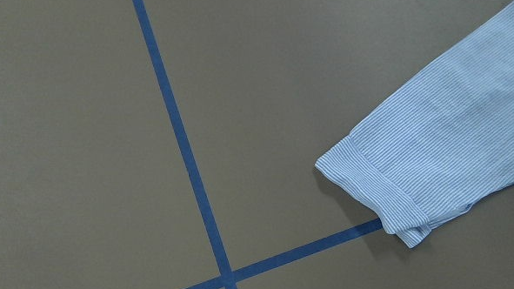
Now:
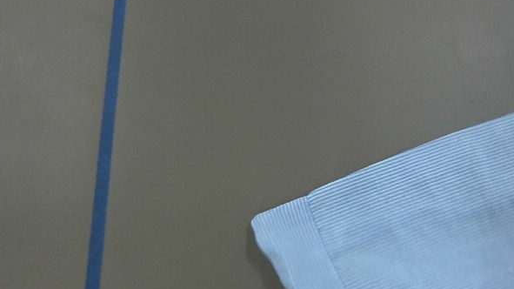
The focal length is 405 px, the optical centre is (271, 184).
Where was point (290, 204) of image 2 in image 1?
[339, 143]
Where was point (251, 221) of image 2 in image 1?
[315, 164]
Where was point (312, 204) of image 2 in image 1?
[355, 140]
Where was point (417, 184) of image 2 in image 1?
[421, 102]
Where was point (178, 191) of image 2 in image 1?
[254, 159]
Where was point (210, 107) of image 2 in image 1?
[253, 91]
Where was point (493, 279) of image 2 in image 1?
[494, 152]
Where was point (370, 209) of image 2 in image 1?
[396, 130]
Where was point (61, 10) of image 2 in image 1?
[107, 50]
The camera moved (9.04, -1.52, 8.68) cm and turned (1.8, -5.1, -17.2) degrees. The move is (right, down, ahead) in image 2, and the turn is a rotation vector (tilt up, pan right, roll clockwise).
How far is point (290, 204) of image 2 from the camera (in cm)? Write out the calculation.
In image 1: (339, 143)
Lens distortion: small
Without the rotation = (339, 143) rotated by (-1.8, 5.1, 17.2) degrees = (383, 183)
Shift in x = 383 - 290 = 93 px
Pixels from centre = 383 - 271 = 112 px
Depth = (focal length × move right - pixels from centre × move ahead) / shift = (405 × 9.04 - 112 × 8.68) / 93 = (3661.2 - 972.16) / 93 = 2689.04 / 93 = 28.9 cm
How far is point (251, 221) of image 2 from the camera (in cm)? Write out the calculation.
In image 1: (315, 164)
Lens distortion: small
Without the rotation = (315, 164) rotated by (-1.8, 5.1, 17.2) degrees = (353, 196)
Shift in x = 353 - 251 = 102 px
Pixels from centre = 353 - 271 = 82 px
Depth = (focal length × move right - pixels from centre × move ahead) / shift = (405 × 9.04 - 82 × 8.68) / 102 = (3661.2 - 711.76) / 102 = 2949.44 / 102 = 28.9 cm
